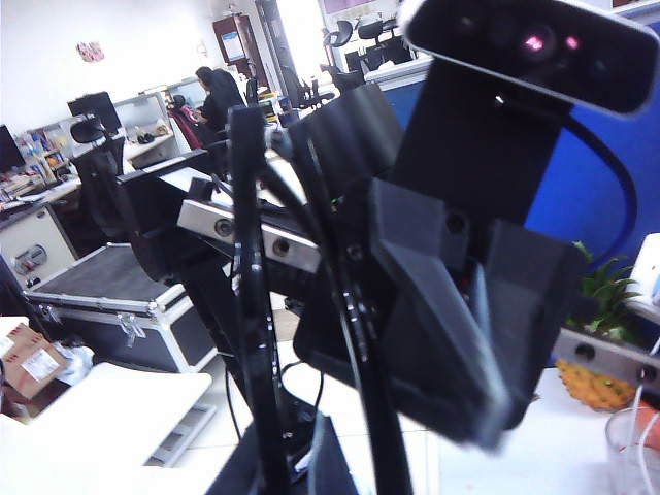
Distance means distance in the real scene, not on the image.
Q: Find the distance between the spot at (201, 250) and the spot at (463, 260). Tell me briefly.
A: Around 0.353 metres.
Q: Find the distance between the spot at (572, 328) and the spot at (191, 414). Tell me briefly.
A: Around 2.471 metres.
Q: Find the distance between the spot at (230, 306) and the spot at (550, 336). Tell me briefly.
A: Around 0.406 metres.
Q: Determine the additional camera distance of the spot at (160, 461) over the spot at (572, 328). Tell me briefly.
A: Roughly 1.933 metres.
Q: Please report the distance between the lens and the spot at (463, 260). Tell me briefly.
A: I'd say 0.147 metres.
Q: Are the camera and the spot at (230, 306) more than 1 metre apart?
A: No
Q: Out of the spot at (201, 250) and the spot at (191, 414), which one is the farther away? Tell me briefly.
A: The farther one is the spot at (191, 414).
